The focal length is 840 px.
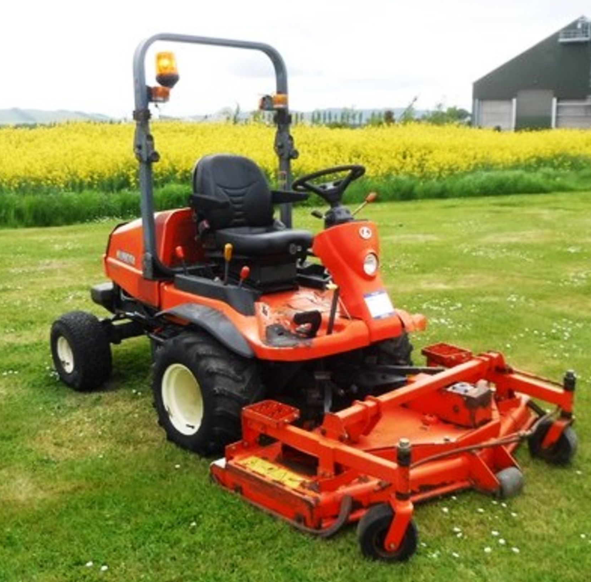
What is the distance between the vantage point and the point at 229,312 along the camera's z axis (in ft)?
14.5

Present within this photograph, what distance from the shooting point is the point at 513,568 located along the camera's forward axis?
11.0 feet

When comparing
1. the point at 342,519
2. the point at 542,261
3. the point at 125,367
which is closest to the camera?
the point at 342,519

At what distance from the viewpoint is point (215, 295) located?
14.9 feet

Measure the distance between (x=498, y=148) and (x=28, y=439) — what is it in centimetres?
1732

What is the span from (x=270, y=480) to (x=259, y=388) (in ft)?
2.20

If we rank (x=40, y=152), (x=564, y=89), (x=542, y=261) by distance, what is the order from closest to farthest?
(x=542, y=261)
(x=40, y=152)
(x=564, y=89)

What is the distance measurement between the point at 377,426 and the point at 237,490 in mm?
809

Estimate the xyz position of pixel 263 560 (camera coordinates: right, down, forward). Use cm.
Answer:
(-13, 110, 341)

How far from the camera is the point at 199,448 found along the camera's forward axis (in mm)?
4374

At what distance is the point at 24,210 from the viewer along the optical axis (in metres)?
12.8

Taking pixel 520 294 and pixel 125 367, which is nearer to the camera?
pixel 125 367

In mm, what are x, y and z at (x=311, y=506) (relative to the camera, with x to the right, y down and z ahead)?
(69, 903, 3511)

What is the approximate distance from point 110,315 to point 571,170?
1462 centimetres

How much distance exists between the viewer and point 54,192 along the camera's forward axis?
44.4ft

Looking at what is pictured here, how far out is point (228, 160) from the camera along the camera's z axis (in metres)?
4.93

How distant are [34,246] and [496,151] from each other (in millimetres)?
12388

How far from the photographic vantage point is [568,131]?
86.1 feet

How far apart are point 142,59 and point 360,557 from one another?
114 inches

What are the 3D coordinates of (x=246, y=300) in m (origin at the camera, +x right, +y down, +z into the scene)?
(-0.26, 0.05, 4.47)

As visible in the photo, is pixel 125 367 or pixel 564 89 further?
pixel 564 89

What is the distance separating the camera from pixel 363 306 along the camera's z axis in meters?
4.30

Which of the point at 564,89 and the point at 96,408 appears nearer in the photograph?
the point at 96,408
